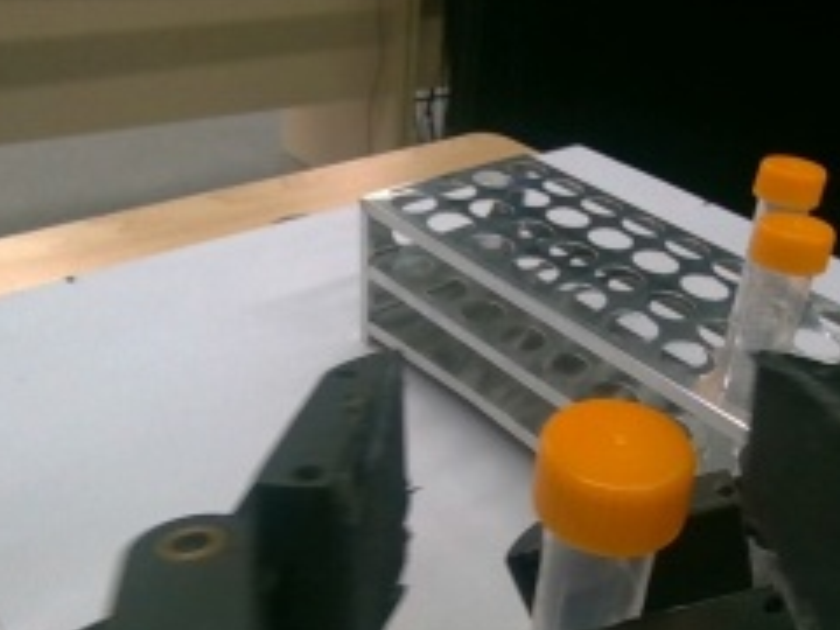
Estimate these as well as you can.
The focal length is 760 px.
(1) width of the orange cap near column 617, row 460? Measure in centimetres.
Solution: roughly 1.9 centimetres
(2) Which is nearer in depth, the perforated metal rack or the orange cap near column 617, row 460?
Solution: the orange cap
